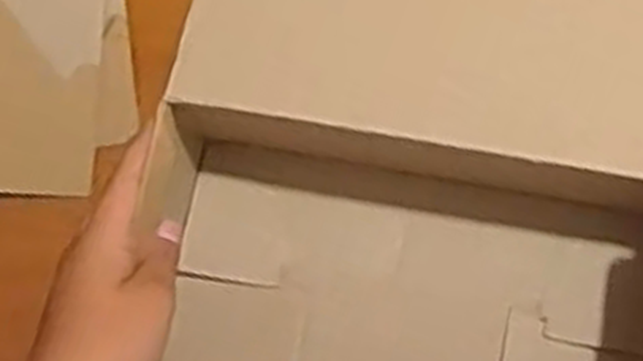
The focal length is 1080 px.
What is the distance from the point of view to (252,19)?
54.7cm

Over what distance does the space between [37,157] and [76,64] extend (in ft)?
0.19

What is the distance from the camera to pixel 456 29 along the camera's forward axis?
547mm

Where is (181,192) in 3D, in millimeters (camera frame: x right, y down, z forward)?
(-78, 7, 614)

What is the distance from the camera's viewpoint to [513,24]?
1.790 feet

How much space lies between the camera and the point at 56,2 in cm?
63.4

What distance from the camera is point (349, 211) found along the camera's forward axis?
613 mm

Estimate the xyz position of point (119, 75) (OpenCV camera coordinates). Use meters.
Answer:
(-0.115, -0.060, 0.635)

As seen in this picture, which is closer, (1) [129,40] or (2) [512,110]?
(2) [512,110]

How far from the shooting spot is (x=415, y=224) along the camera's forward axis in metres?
0.61

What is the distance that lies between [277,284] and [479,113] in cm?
15.1

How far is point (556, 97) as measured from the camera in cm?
53.1

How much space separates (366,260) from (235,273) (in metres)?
0.07

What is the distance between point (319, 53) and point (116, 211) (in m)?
0.13

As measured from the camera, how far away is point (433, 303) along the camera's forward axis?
1.957 feet

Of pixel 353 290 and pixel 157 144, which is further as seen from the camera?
pixel 353 290

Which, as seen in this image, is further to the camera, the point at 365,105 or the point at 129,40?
the point at 129,40

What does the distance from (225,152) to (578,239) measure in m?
0.20

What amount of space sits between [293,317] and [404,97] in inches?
5.57

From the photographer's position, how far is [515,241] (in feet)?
1.97

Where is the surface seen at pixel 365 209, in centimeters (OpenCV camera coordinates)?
(2.5, 1.7, 61.2)
